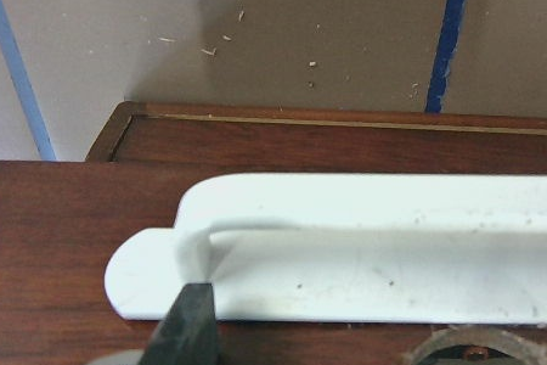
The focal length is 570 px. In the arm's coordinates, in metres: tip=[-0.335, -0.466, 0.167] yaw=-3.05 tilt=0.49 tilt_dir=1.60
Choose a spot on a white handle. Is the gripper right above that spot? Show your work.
White handle: pixel (432, 206)
Going straight down, the gripper lands at: (382, 249)
Offset right in the image ≈ 0.012 m
Offset up in the image ≈ 0.025 m
Image right, in the arm's axes = (cos(yaw), sin(yaw)) = (cos(-3.05), sin(-3.05)) = (-0.996, -0.091)
Image up, in the arm's axes = (-sin(yaw), cos(yaw)) = (0.091, -0.996)
Move = offset right · image right + offset up · image up = 0.012 · (-0.996, -0.091) + 0.025 · (0.091, -0.996) = (-0.010, -0.026) m
New position = tip + move = (-0.335, -0.466) + (-0.010, -0.026) = (-0.345, -0.492) m
Length of the move = √((-0.010)² + (-0.026)²) = 0.028 m
Lined up (within 0.02 m)? 0.028 ≥ 0.02, so no
